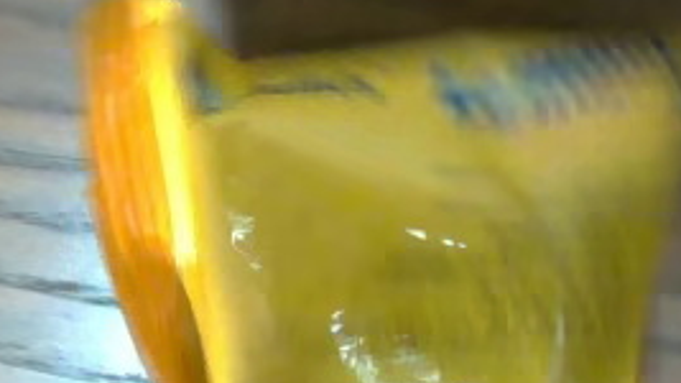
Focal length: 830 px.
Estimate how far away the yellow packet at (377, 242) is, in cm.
11.8
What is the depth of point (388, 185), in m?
0.11
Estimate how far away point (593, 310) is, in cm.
11.8
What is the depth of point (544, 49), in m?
0.11
